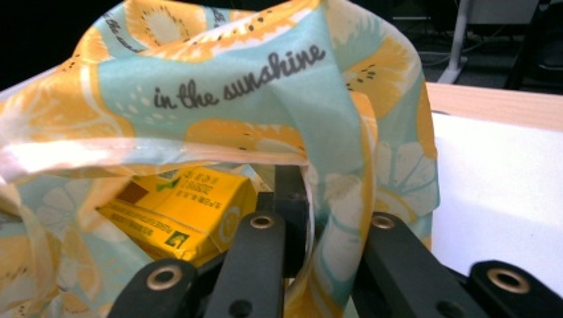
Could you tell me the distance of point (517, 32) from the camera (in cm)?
141.5

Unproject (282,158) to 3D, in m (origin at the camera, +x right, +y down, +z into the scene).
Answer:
(0.001, 0.000, 0.086)

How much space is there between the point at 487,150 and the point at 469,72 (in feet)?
4.70

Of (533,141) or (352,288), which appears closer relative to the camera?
(352,288)

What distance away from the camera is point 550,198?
0.644ft

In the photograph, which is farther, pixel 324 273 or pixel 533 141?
pixel 533 141

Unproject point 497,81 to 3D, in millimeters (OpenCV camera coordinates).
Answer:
(981, -356, 1293)

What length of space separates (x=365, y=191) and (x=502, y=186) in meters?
0.20

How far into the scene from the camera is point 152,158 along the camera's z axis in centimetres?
8.9

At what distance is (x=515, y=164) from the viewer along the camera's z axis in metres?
0.22

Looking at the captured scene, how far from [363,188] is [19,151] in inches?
4.49

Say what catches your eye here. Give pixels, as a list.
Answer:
- yellow carton (182, 212)

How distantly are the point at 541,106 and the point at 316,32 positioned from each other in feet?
1.09

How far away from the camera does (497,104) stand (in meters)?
0.30

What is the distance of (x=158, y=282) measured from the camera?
57mm

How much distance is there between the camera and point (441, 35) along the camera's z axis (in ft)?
5.55

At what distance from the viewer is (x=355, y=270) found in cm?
7.2

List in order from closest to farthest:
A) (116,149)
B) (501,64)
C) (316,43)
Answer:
(316,43), (116,149), (501,64)
